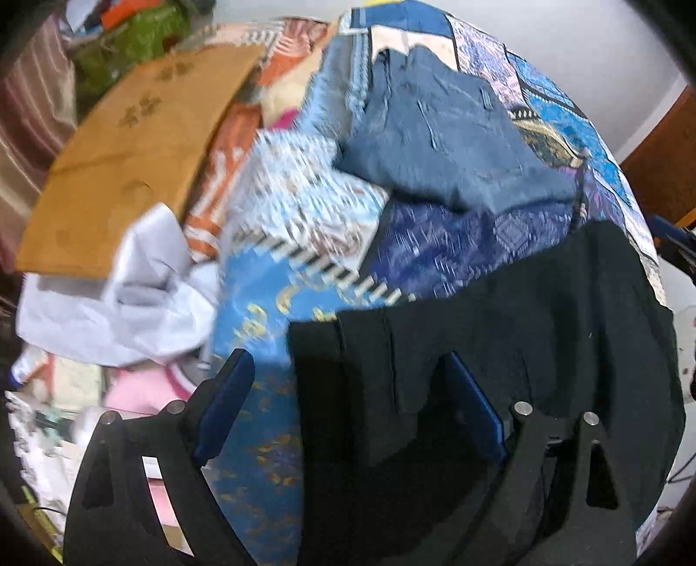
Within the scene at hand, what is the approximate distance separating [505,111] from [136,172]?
1.629 feet

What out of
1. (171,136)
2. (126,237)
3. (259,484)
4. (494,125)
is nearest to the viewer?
(259,484)

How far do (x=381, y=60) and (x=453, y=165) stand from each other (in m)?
0.23

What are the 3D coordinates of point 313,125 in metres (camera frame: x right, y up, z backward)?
(-0.031, 0.133, -0.200)

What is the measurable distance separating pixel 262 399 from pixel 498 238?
0.18 meters

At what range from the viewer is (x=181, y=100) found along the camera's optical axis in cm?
26.3

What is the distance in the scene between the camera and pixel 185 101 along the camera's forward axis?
262mm

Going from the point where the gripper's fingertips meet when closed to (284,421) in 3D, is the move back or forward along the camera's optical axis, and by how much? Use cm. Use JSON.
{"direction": "back", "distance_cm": 1.9}

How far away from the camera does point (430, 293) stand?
0.16 meters

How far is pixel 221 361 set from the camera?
11.7cm

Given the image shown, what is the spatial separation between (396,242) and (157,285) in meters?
0.20

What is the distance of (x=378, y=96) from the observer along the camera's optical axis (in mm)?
266

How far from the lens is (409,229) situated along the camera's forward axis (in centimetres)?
16.7

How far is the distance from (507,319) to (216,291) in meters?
0.23

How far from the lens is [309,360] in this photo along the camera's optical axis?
0.377ft

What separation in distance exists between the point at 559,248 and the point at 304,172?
0.576 ft

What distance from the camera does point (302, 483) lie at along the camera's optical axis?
10.0 centimetres

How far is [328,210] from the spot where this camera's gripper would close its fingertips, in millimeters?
82

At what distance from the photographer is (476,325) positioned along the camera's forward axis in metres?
0.12

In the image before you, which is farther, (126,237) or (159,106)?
(159,106)

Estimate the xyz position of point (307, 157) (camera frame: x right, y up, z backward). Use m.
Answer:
(-0.030, 0.087, -0.173)

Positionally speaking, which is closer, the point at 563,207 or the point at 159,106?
the point at 563,207

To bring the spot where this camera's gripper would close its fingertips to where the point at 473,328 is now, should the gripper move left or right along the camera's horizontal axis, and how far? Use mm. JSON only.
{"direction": "right", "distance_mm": 59}

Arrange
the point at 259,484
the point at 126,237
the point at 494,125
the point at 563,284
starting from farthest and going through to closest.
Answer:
1. the point at 494,125
2. the point at 126,237
3. the point at 563,284
4. the point at 259,484

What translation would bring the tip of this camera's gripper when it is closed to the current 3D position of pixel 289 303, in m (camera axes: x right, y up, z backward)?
(-0.030, 0.024, 0.000)

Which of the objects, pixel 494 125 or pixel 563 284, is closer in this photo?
pixel 563 284

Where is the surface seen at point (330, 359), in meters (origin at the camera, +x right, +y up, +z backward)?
(-0.008, -0.034, -0.111)
